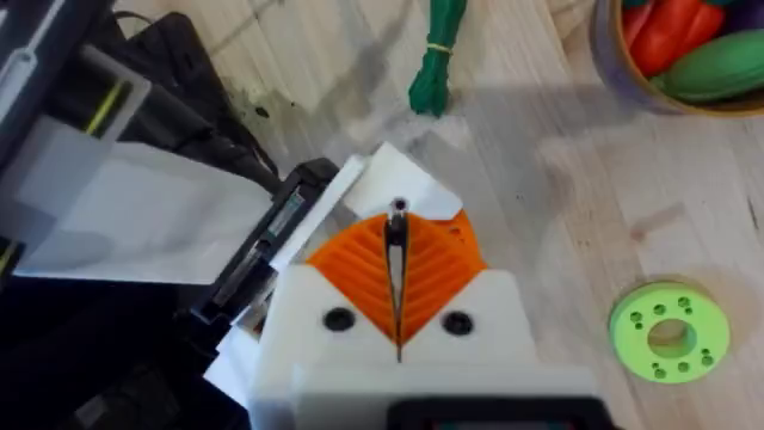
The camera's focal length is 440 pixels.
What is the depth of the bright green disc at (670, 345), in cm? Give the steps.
True size: about 8.9 cm
Opposite edges: (670, 282), (670, 382)
Apparent size = 382 - 282 = 100 px
Depth = focal length * true size / apparent size = 440 * 8.9 / 100 = 39.2 cm
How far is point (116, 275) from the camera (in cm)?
17.5
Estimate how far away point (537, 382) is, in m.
0.094
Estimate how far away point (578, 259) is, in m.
0.387
